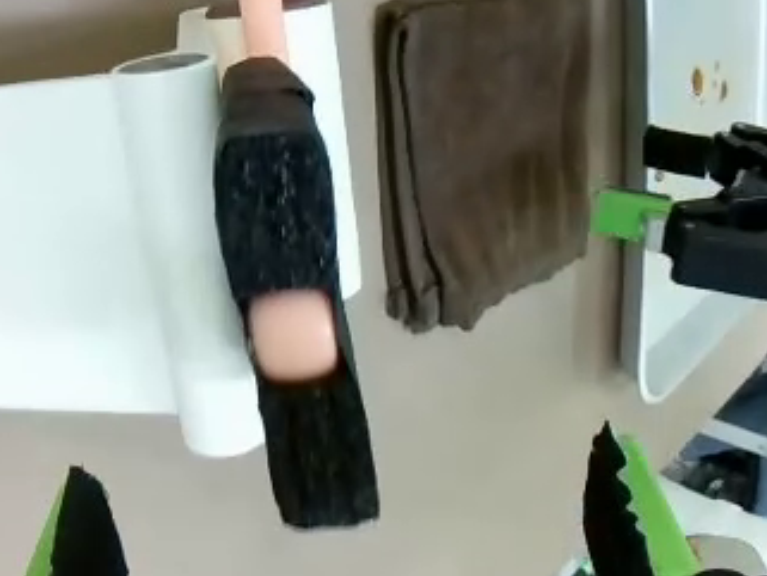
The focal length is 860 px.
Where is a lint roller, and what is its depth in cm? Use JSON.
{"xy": [271, 299], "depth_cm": 15.2}
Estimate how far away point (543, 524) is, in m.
0.602
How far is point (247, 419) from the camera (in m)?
0.235
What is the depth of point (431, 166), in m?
0.403
